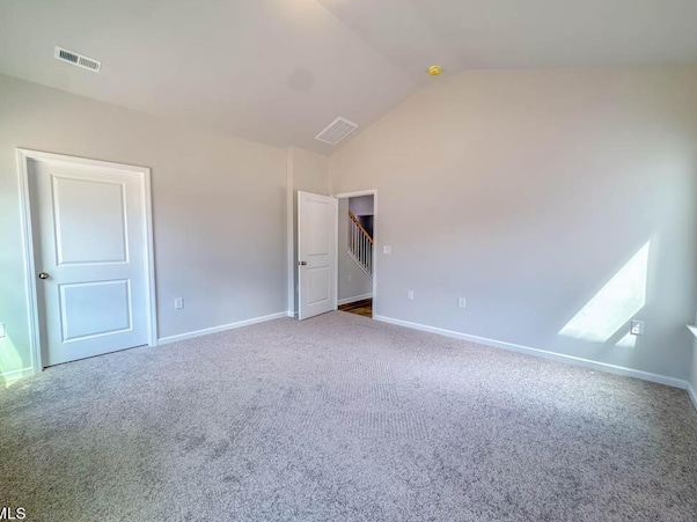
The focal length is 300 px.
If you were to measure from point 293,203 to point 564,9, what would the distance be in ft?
11.6

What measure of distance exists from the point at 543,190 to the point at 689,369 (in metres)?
1.95

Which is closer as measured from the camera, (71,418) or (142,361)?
(71,418)

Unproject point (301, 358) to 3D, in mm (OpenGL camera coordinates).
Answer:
(-492, -1017, -3202)

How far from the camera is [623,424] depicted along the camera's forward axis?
82.8 inches

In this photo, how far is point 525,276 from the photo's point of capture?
3303 mm

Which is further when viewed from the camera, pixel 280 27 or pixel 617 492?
pixel 280 27

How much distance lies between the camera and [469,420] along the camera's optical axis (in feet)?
7.00

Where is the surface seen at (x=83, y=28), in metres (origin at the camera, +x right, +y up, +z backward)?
(-1.98, 1.75, -2.30)

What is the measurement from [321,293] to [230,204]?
1.91 m

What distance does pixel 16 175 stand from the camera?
2.64 m

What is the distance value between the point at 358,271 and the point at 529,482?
184 inches

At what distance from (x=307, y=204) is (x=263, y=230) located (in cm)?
76

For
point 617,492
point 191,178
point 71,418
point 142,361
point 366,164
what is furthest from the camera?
point 366,164

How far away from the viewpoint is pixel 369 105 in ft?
13.4

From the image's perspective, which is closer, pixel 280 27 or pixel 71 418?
pixel 71 418

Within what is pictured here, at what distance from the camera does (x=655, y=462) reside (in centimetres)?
174

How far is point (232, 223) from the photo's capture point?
4077mm

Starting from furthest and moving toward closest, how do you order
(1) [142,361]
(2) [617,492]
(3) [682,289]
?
(1) [142,361]
(3) [682,289]
(2) [617,492]

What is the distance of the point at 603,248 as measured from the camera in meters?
2.86

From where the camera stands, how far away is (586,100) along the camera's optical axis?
2.86 metres

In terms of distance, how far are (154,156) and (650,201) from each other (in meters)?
4.87

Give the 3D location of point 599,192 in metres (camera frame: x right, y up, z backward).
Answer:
(2.36, 0.64, -2.85)
